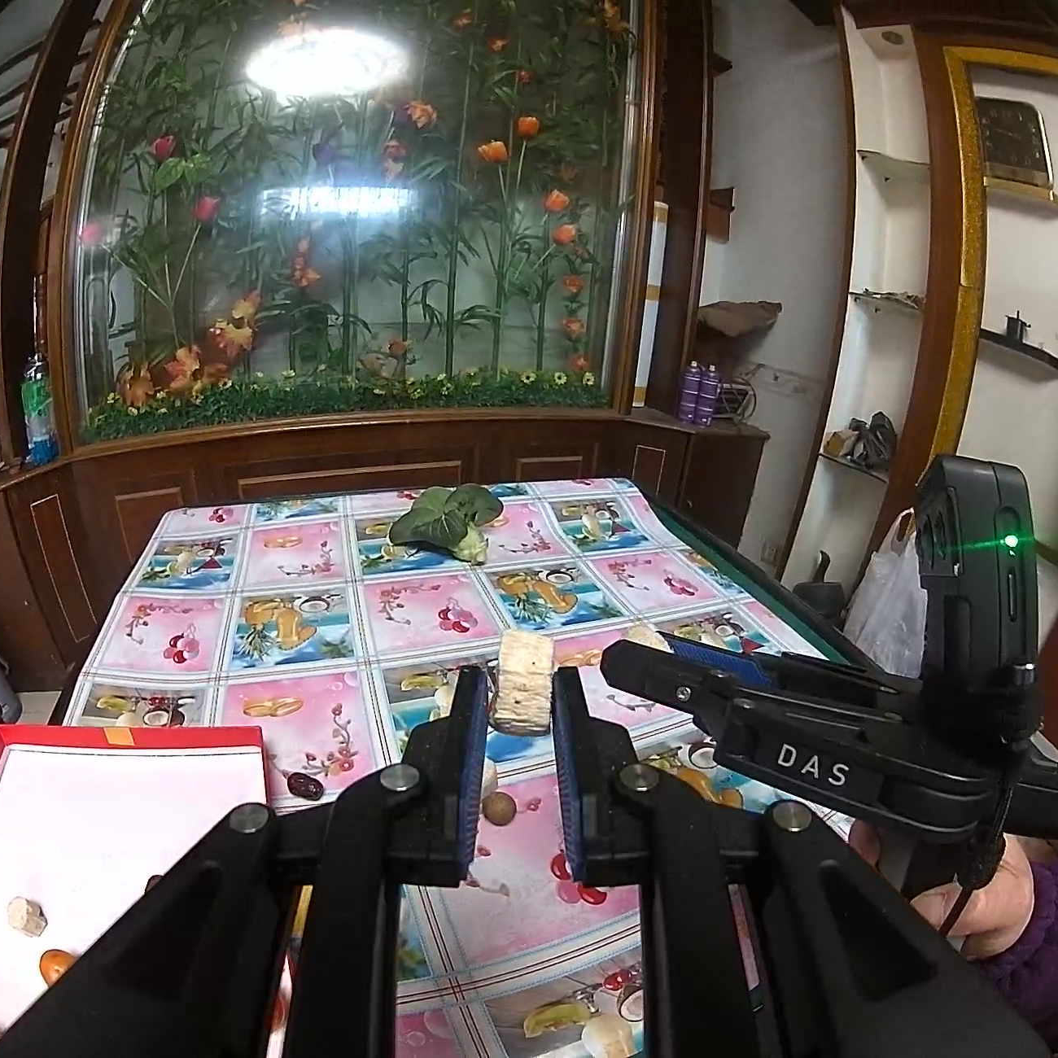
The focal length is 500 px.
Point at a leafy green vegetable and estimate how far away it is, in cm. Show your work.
Position in the image: (447, 516)
Opposite edges: (438, 552), (454, 487)
Apparent size = sqrt((454 - 438)^2 + (552 - 487)^2) = 67 px
Physical size: about 8.5 cm
Distance = focal length * physical size / apparent size = 500 * 8.5 / 67 = 63.4 cm
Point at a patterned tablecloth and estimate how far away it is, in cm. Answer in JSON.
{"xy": [330, 701], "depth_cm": 38.8}
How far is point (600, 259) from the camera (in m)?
1.444
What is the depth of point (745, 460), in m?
1.714
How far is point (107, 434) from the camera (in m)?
1.060
